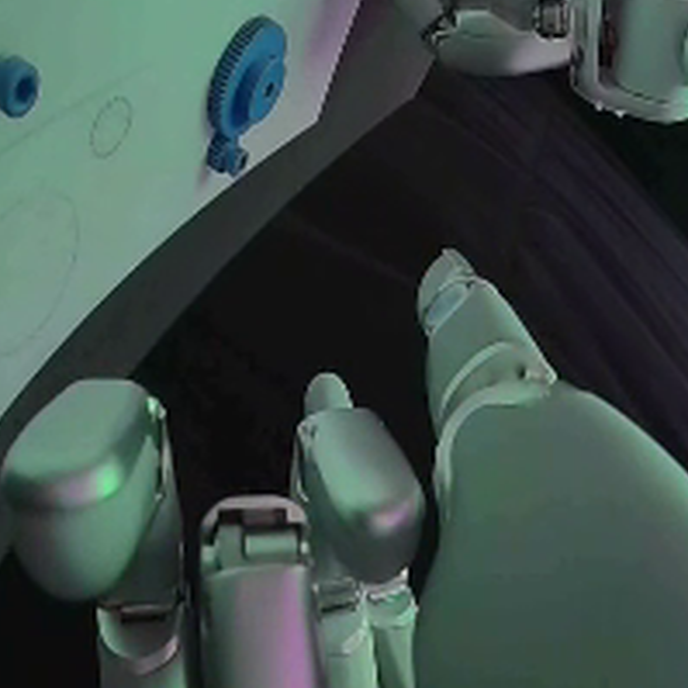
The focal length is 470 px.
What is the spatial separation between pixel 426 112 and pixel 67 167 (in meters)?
1.36

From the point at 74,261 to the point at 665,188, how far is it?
3.37m

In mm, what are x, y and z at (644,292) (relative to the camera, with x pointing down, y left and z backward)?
(-212, -1165, -1604)

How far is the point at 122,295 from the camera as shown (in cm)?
29.7

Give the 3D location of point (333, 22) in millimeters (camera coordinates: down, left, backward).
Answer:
(-201, 16, -348)

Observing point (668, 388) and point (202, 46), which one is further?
point (668, 388)

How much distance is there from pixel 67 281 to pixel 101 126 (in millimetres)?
64

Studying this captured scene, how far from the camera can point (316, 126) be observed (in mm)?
463

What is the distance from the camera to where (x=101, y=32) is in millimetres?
164

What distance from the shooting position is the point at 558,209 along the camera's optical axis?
155.3cm

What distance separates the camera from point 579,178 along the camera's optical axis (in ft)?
6.26

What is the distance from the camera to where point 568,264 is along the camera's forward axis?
4.399ft

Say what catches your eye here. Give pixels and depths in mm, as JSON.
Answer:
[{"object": "gear", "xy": [247, 70], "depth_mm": 257}]

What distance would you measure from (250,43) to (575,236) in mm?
1520

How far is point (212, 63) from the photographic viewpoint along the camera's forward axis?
0.24 metres

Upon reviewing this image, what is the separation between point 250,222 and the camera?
0.45 m
